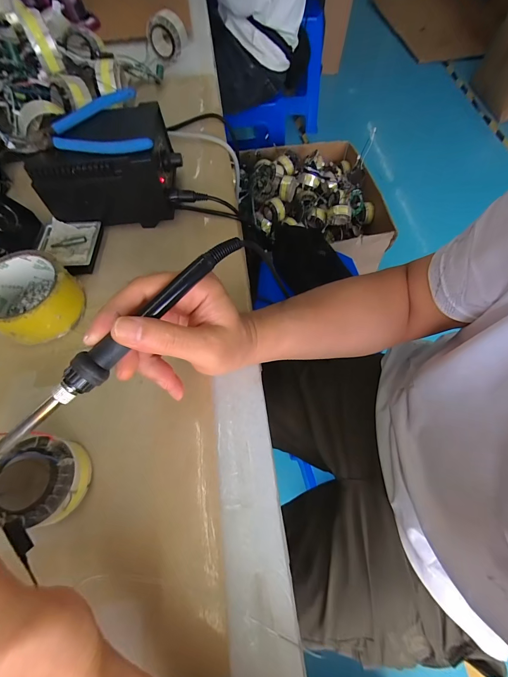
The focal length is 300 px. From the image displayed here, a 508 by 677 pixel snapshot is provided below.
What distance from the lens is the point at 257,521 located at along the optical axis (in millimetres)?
252

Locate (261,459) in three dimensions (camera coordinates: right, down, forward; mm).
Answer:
(7, 108, 272)

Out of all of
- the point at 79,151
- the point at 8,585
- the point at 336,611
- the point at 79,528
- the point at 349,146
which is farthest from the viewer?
the point at 349,146

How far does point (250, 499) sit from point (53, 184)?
377 millimetres

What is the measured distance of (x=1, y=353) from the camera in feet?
1.020

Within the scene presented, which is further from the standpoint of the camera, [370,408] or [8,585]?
[370,408]

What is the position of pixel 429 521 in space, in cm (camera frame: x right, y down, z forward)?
(19.2, 20.0, 33.2)

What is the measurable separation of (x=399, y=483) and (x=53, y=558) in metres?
0.361

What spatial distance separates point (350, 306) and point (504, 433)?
0.174 meters

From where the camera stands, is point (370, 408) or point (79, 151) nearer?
point (79, 151)

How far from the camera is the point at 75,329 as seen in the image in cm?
32.5

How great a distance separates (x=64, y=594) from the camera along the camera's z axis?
5.93 inches

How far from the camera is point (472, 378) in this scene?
28.3 centimetres

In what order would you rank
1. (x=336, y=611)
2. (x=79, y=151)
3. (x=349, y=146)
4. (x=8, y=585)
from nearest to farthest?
(x=8, y=585), (x=79, y=151), (x=336, y=611), (x=349, y=146)

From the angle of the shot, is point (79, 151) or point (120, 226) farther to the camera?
point (120, 226)

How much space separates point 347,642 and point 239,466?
0.302 m

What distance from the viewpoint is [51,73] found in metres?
0.412

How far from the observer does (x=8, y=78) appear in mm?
430

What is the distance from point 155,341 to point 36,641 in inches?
5.52

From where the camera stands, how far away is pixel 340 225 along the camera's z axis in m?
0.907

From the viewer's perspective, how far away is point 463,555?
0.296 metres

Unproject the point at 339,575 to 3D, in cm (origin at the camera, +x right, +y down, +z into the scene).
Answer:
(10.5, 28.8, 37.1)

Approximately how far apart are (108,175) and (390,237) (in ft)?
2.421
